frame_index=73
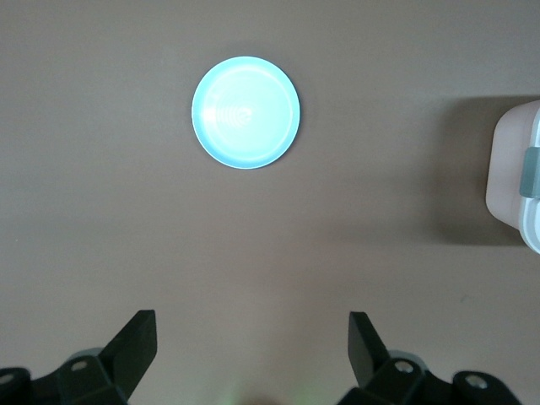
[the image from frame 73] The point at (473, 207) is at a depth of 58 cm.
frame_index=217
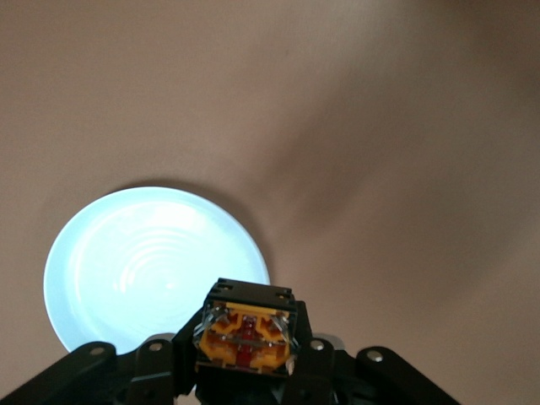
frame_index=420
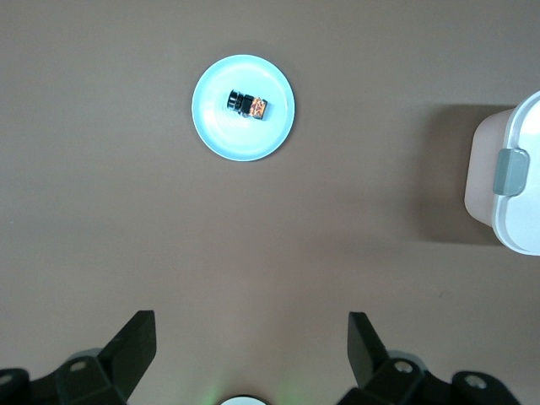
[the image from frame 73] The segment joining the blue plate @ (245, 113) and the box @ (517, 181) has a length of 43 cm.
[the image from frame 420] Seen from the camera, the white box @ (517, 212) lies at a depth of 46 cm.
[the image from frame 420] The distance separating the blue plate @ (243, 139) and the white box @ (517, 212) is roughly 45 cm.
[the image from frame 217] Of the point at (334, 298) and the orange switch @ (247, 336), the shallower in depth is the orange switch @ (247, 336).
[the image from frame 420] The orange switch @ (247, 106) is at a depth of 57 cm.
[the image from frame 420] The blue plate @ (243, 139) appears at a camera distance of 61 cm.
